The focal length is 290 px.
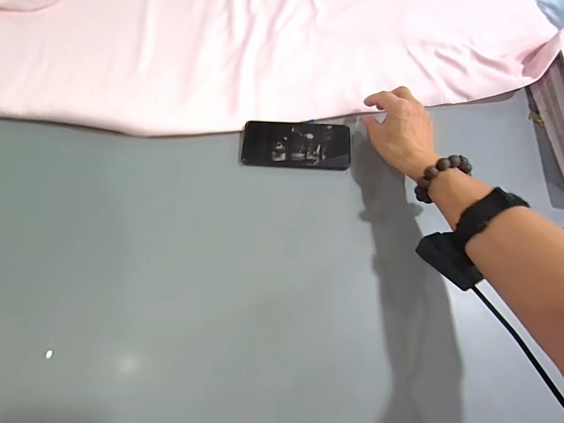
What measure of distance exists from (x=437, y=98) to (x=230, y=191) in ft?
1.263

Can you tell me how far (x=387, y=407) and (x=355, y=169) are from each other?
30.7 cm

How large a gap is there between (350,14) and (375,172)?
0.381 meters

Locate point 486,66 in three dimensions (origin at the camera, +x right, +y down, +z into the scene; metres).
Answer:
(0.364, -0.257, 0.521)

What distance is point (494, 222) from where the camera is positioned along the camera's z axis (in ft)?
0.895

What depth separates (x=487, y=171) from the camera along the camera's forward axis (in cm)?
49.6

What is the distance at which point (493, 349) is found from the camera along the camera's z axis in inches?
13.40

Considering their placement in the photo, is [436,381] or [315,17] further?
[315,17]

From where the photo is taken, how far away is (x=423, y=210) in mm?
421

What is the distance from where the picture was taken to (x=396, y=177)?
1.440 feet

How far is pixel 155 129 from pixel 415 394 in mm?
502

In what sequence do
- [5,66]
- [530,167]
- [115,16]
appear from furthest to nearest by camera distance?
[115,16], [5,66], [530,167]

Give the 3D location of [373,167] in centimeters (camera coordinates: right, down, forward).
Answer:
(14.0, -6.7, 44.8)

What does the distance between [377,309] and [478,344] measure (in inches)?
4.80

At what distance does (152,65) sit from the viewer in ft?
1.750

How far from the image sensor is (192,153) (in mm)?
425

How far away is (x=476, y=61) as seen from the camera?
0.532 metres

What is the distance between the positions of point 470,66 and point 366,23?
21.6 cm

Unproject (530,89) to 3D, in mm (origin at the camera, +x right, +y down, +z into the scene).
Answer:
(441, -217, 519)

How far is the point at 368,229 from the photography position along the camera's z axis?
0.407 metres

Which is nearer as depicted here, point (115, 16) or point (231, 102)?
point (231, 102)

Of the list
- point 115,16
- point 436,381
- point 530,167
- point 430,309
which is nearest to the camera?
point 436,381

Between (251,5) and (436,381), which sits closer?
(436,381)
